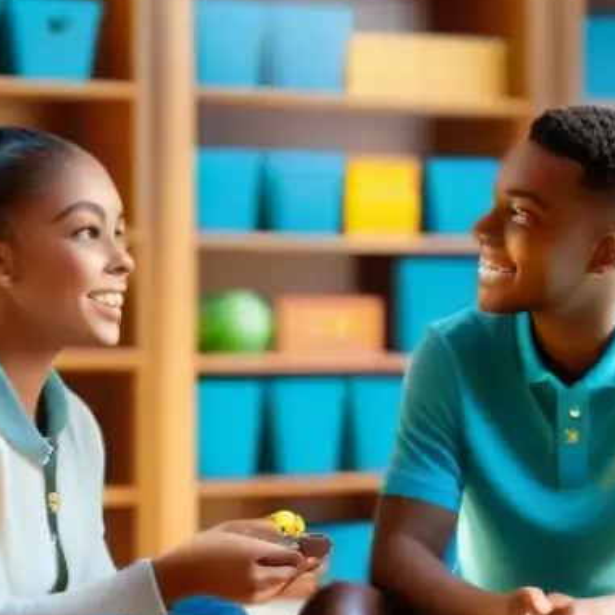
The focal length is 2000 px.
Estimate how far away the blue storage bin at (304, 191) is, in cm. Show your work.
Edges: (304, 149), (304, 233)
Real span: about 20.4 cm
Apparent span = 233 - 149 = 84 px
Depth = focal length * real span / apparent span = 2000 * 20.4 / 84 = 485.7 cm
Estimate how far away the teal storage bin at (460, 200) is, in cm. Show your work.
Edges: (460, 156), (460, 234)
Real span: about 19.5 cm
Apparent span = 234 - 156 = 78 px
Depth = focal length * real span / apparent span = 2000 * 19.5 / 78 = 500.0 cm
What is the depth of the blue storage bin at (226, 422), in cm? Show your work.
Edges: (230, 377), (230, 479)
Real span: about 24.3 cm
Apparent span = 479 - 377 = 102 px
Depth = focal length * real span / apparent span = 2000 * 24.3 / 102 = 476.5 cm
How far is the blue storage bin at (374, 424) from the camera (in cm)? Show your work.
Edges: (374, 375), (374, 472)
Real span: about 23.8 cm
Apparent span = 472 - 375 = 97 px
Depth = focal length * real span / apparent span = 2000 * 23.8 / 97 = 490.7 cm
